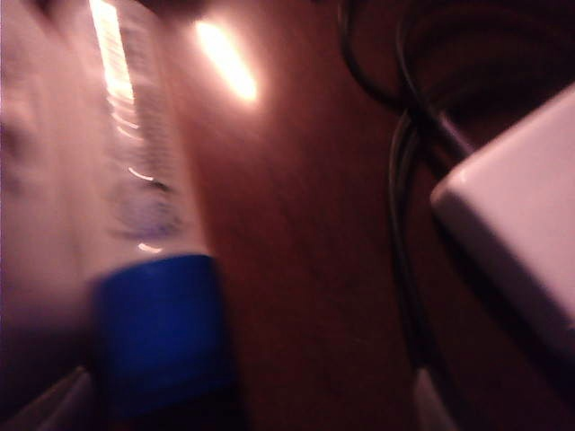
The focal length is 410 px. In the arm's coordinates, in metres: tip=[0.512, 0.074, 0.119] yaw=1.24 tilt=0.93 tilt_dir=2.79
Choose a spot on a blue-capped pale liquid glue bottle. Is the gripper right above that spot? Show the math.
Blue-capped pale liquid glue bottle: at (136, 270)
Where the gripper would land: (262, 375)
Error right in the image ~ -0.038 m
Error up in the image ~ 0.028 m
Image right, in the arm's axes = (cos(yaw), sin(yaw)) = (cos(1.24), sin(1.24)) = (0.325, 0.946)
Image up, in the arm's axes = (-sin(yaw), cos(yaw)) = (-0.946, 0.325)
Move = error right * image right + error up * image up = -0.038 * (0.325, 0.946) + 0.028 * (-0.946, 0.325) = (-0.039, -0.027) m
Target = tip + move = (0.512, 0.074) + (-0.039, -0.027) = (0.473, 0.047) m
Length of the move = sqrt((-0.039)**2 + (-0.027)**2) = 0.047 m
Lined up (within 0.02 m)? 0.047 >= 0.02, so no
